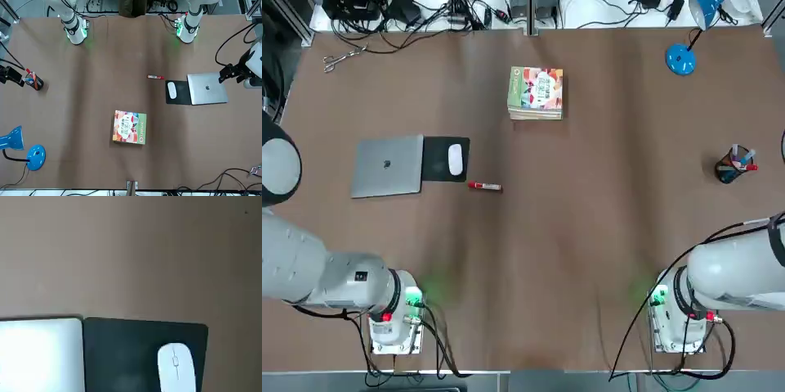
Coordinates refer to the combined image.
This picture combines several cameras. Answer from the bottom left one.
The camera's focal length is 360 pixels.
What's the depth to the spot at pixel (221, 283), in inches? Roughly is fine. 24
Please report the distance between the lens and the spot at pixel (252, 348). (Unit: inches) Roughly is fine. 25
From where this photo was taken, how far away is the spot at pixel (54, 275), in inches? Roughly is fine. 22
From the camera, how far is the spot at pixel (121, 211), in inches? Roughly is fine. 22
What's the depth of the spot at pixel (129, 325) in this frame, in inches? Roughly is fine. 23
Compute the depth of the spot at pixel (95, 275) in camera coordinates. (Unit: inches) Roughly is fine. 23
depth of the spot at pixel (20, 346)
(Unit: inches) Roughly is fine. 22
